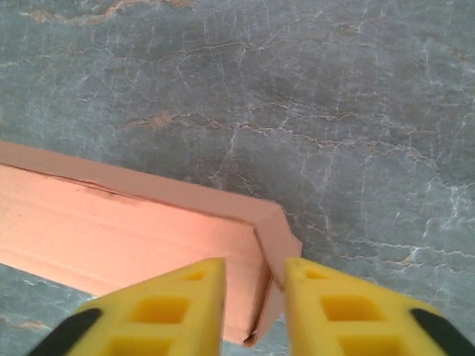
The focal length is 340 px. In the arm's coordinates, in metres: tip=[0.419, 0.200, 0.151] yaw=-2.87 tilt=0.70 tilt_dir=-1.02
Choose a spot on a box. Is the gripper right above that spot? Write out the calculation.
Box: at (94, 227)
Going straight down, the gripper lands at: (271, 262)
Offset right in the picture ≈ -0.072 m
Offset up in the picture ≈ 0.012 m
Picture right, in the arm's axes = (cos(yaw), sin(yaw)) = (cos(-2.87), sin(-2.87)) = (-0.963, -0.268)
Picture up, in the arm's axes = (-sin(yaw), cos(yaw)) = (0.268, -0.963)
Move = offset right · picture right + offset up · picture up = -0.072 · (-0.963, -0.268) + 0.012 · (0.268, -0.963) = (0.073, 0.008) m
Goal = tip + move = (0.419, 0.200) + (0.073, 0.008) = (0.492, 0.208) m
Distance to move = √(0.073² + 0.008²) = 0.073 m
Lined up (within 0.02 m)? 0.073 ≥ 0.02, so no
